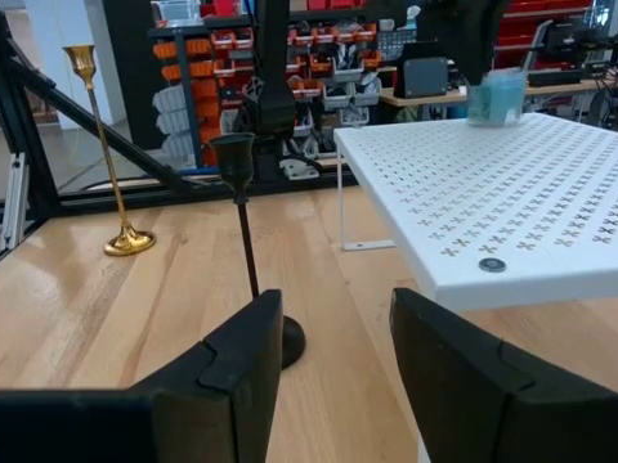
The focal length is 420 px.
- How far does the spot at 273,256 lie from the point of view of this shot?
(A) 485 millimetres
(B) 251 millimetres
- (A)
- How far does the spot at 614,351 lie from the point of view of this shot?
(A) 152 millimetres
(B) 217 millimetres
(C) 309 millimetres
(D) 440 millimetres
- (C)
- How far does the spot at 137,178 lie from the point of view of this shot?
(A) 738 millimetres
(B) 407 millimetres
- (A)
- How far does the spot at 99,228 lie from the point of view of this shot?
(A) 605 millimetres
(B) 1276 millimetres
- (A)
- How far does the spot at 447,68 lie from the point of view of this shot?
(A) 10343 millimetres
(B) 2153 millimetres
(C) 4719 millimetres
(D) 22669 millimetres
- (B)
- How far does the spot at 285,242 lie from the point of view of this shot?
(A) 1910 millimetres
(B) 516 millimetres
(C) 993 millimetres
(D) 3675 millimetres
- (B)
